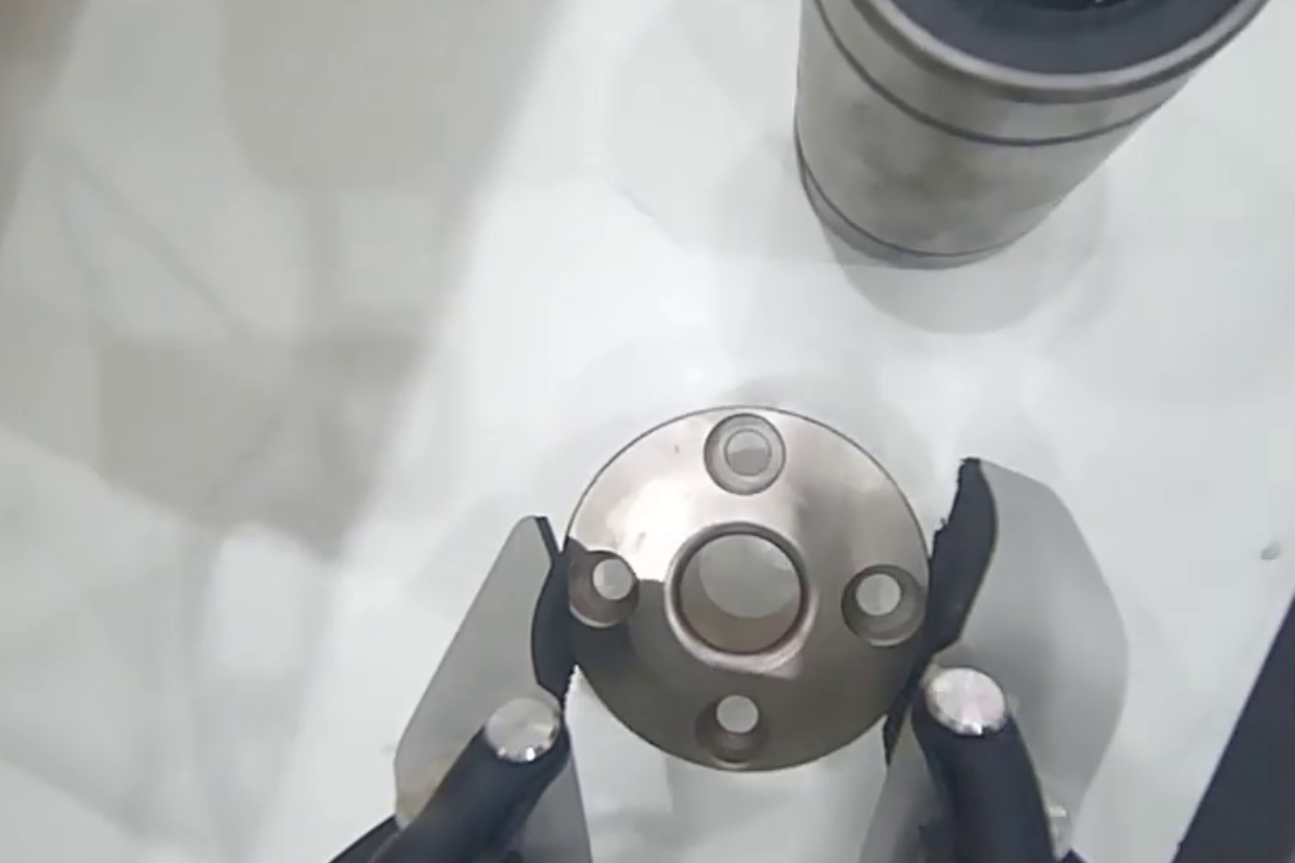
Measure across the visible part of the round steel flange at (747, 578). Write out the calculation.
True span: about 5.3 cm
Edge pixels: (747, 408), (747, 769)
Span in the image = 769 - 408 = 361 px
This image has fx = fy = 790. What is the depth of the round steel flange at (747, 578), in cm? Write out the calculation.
Distance from the camera = focal length * true span / span in the image = 790 * 5.3 / 361 = 11.6 cm
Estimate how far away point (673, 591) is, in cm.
11.3
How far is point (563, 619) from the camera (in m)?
0.113
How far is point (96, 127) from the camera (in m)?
0.158
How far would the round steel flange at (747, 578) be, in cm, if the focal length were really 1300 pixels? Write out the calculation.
Distance from the camera = focal length * true span / span in the image = 1300 * 5.3 / 361 = 19.1 cm
